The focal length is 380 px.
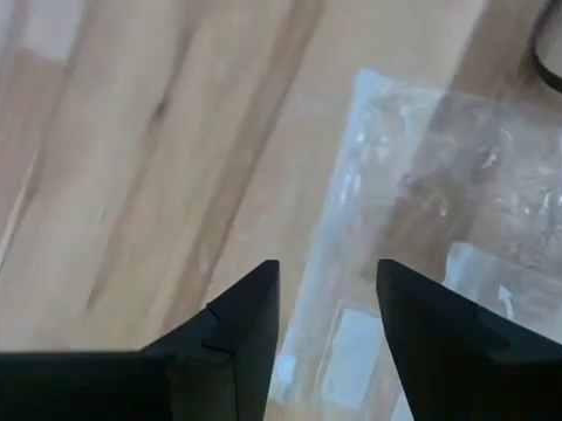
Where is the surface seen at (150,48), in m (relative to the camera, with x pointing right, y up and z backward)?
(-0.074, 0.093, -0.220)

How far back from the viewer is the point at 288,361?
0.19 metres

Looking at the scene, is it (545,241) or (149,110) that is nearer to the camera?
(545,241)

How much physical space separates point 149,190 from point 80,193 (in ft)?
0.17

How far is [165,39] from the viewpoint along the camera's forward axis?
0.22 m

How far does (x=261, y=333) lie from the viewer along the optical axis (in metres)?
0.07

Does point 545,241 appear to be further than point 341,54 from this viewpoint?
No

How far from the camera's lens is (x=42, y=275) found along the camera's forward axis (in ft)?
0.82

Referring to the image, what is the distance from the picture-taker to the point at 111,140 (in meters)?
0.23

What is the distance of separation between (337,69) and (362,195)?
0.06m

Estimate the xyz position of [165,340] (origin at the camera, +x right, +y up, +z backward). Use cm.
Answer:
(-1.9, -2.1, -6.3)

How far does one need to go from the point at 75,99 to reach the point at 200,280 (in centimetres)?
14.0

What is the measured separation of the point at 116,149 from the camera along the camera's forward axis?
0.23 meters

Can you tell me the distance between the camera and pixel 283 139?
190 millimetres

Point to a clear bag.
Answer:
(471, 222)

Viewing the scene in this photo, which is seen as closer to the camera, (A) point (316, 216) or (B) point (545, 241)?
(B) point (545, 241)

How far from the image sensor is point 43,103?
25.1 centimetres

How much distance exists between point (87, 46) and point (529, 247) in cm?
26.5
